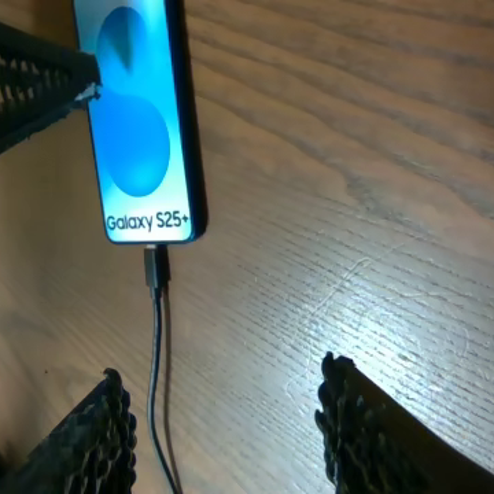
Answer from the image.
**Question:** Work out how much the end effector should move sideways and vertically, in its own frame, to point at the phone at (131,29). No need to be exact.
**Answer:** Left 4 centimeters, then up 8 centimeters

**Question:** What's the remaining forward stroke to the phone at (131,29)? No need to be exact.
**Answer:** Approximately 19 centimeters

